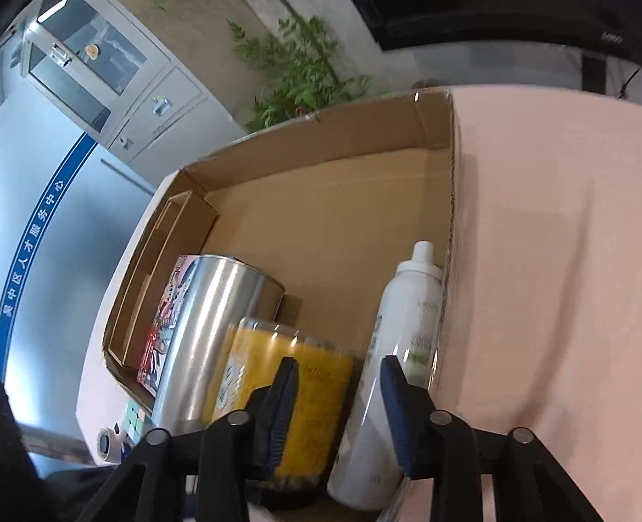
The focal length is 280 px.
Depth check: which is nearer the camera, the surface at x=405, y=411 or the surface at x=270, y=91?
The surface at x=405, y=411
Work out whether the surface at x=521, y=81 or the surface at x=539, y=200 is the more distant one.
The surface at x=521, y=81
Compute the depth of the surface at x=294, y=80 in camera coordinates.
81.1 cm
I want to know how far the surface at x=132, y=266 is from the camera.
35.2 cm
